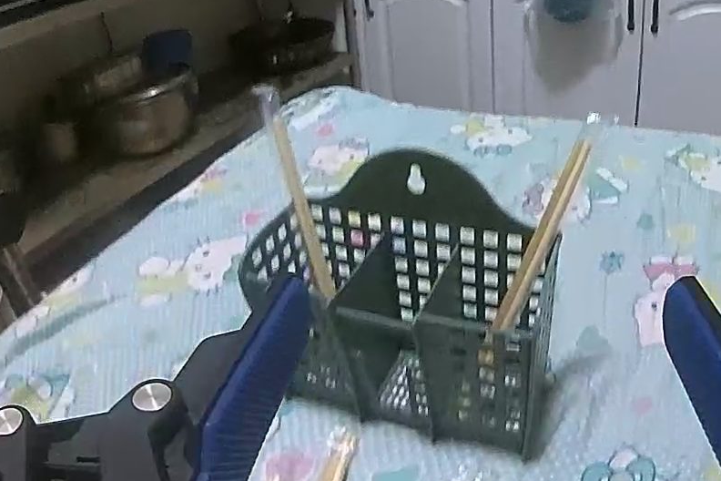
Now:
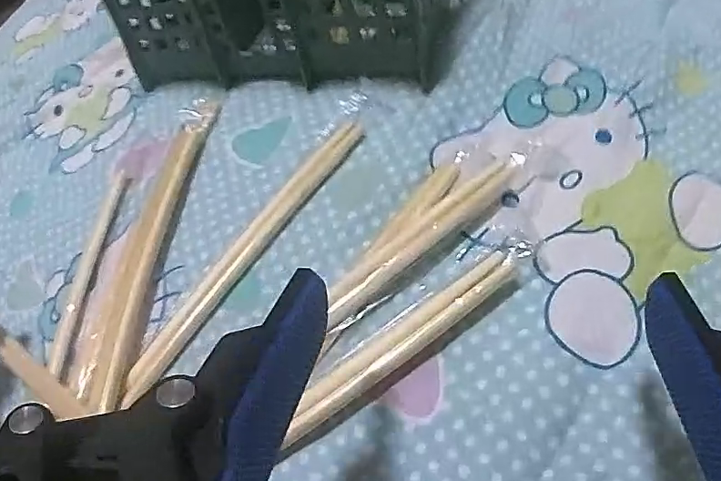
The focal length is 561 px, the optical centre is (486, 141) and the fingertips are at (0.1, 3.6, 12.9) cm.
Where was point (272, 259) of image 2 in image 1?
out of view
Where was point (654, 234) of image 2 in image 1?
out of view
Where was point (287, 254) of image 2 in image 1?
out of view
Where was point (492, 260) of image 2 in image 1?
out of view
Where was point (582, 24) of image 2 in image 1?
[644, 415]
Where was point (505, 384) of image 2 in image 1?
out of view
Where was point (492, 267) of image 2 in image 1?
out of view
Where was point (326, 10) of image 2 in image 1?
[456, 387]
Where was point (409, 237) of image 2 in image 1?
out of view
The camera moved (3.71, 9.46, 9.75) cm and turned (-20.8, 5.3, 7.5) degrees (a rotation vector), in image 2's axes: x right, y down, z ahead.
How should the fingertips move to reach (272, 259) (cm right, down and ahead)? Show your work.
Match in image 1: out of view, so can't triangulate
Depth: about 19.0 cm
Right of the camera: about -7.8 cm
Down from the camera: about 4.3 cm
From the fingertips = (right, down, depth) - fingertips = (-7.8, 4.3, 19.0) - (0.1, 3.6, 12.9) = (-7.9, 0.7, 6.1) cm
Between the fingers? no
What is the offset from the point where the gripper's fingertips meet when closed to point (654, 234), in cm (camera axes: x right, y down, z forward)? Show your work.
Match in image 1: out of view, so can't triangulate
Depth: about 18.4 cm
Right of the camera: about 5.8 cm
Down from the camera: about 3.2 cm
From the fingertips = (right, down, depth) - fingertips = (5.8, 3.2, 18.4) - (0.1, 3.6, 12.9) = (5.7, -0.4, 5.5) cm
Between the fingers? no
